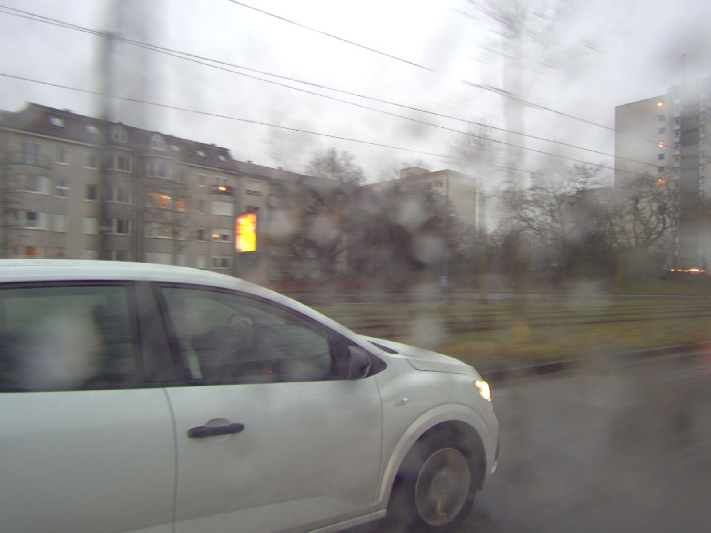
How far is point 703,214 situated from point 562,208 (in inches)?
480

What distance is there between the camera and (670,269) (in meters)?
52.7

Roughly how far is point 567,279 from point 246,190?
36079 millimetres

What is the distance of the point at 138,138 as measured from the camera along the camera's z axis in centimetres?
439

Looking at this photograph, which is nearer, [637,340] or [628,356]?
[628,356]

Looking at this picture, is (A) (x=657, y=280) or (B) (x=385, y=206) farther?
(A) (x=657, y=280)

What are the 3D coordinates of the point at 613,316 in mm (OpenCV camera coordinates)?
(8519, 1573, 14812)

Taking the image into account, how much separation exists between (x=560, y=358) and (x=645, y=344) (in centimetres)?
266

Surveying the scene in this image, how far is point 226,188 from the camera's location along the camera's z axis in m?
48.2

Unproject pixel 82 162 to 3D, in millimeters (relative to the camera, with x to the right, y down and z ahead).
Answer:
(-25015, -9110, 39116)

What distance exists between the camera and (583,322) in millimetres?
12571

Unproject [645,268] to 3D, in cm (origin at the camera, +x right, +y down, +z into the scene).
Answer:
(3249, 25, 5038)

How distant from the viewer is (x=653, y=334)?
30.8 ft

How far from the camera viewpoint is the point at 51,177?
37429mm

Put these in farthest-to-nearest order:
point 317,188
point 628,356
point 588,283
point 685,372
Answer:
point 588,283
point 317,188
point 628,356
point 685,372

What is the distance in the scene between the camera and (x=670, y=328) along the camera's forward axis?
1063cm

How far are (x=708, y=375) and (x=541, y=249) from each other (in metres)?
18.0

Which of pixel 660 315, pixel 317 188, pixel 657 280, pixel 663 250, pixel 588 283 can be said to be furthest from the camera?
pixel 663 250

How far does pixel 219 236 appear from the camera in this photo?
157 ft

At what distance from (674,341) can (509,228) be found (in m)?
4.34

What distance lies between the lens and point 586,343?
8.30 metres

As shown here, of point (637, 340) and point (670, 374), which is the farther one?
point (637, 340)

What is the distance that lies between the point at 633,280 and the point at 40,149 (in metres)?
58.6
